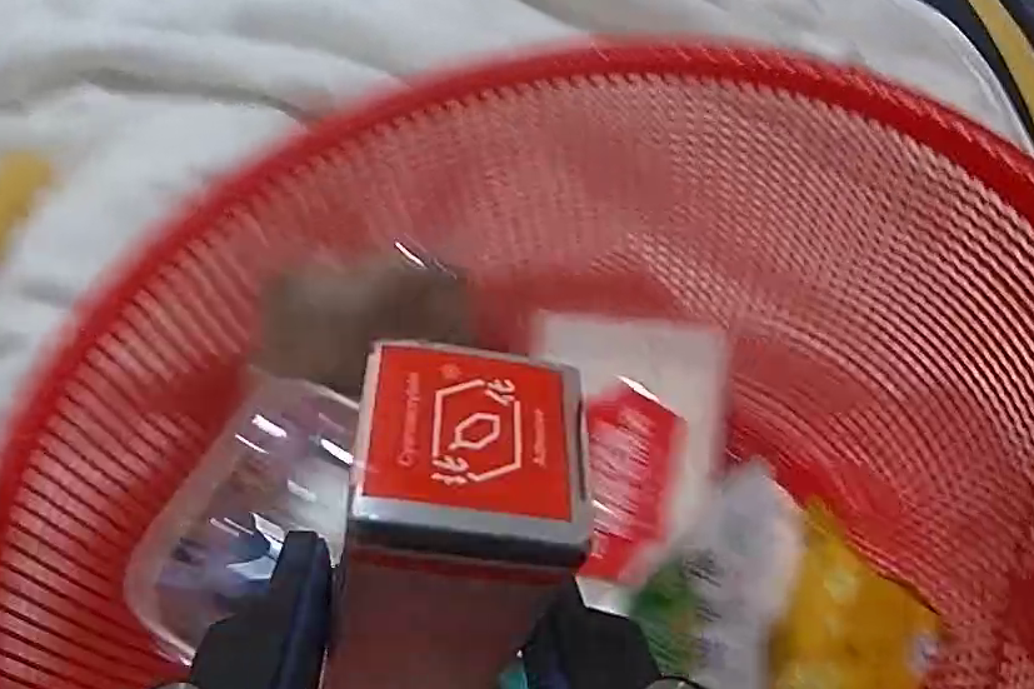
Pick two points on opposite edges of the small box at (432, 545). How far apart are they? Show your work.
Actual size ≈ 2.6 cm
Opposite edges: (347, 534), (577, 565)
Size in pixels = √((577 - 347)² + (565 - 534)²) = 232 px
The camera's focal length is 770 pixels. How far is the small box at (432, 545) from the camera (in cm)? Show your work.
Depth = focal length × actual size / size in pixels = 770 × 2.6 / 232 = 8.6 cm
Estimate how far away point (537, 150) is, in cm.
27.8
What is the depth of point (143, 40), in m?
0.41
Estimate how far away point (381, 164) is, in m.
0.28
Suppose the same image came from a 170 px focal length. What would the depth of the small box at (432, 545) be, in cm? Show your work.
Depth = focal length × actual size / size in pixels = 170 × 2.6 / 232 = 1.9 cm
